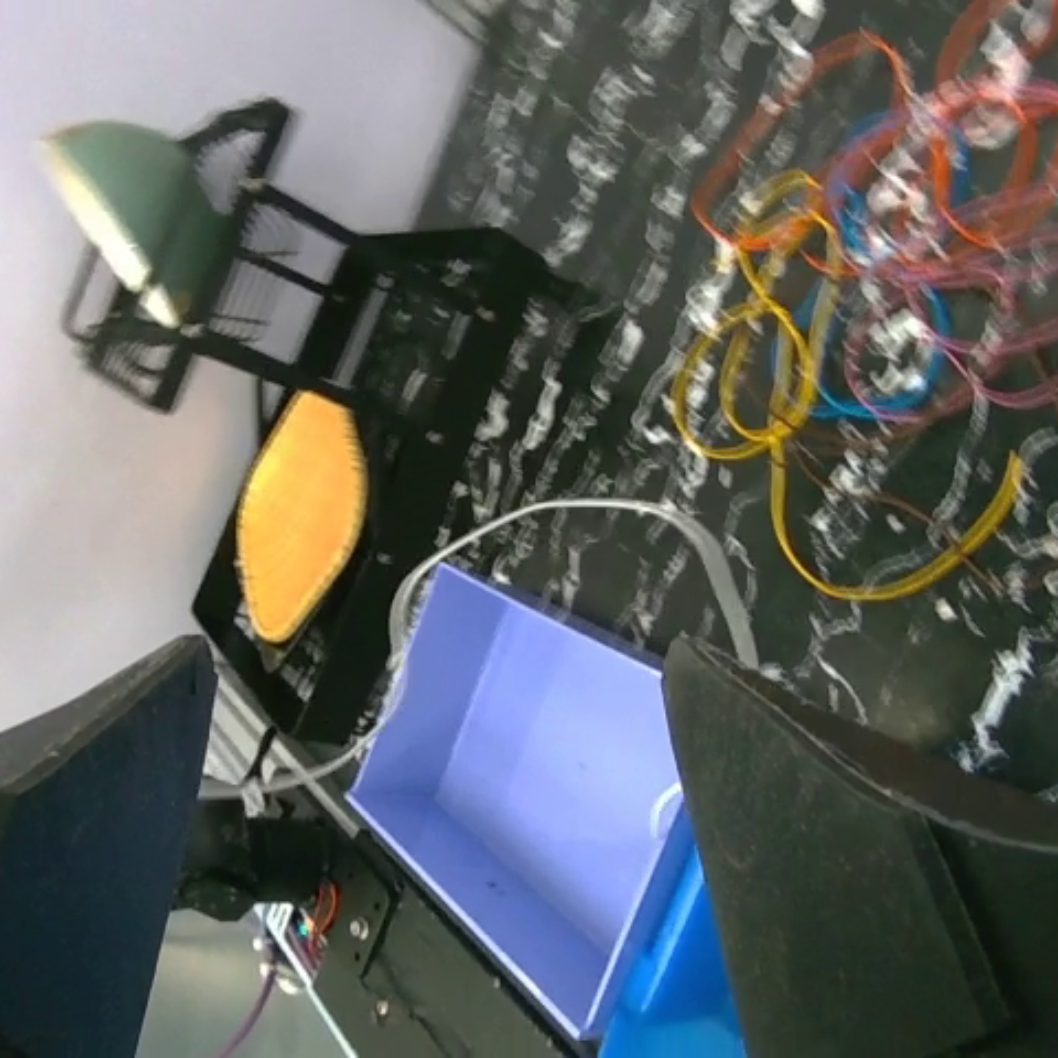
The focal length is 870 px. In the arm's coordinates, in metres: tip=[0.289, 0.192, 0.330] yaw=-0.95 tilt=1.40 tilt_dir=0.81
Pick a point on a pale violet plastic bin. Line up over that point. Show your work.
Pale violet plastic bin: pixel (514, 781)
Going straight down, the gripper lands at: (1034, 814)
Offset right in the image ~ -0.281 m
Offset up in the image ~ 0.052 m
Image right, in the arm's axes = (cos(yaw), sin(yaw)) = (cos(-0.95), sin(-0.95)) = (0.582, -0.813)
Image up, in the arm's axes = (-sin(yaw), cos(yaw)) = (0.813, 0.582)
Move = offset right * image right + offset up * image up = -0.281 * (0.582, -0.813) + 0.052 * (0.813, 0.582) = (-0.121, 0.259) m
Goal = tip + move = (0.289, 0.192) + (-0.121, 0.259) = (0.168, 0.451) m
Length of the move = sqrt((-0.121)**2 + 0.259**2) = 0.286 m
Lined up before the move (within 0.02 m)? 0.286 >= 0.02, so no
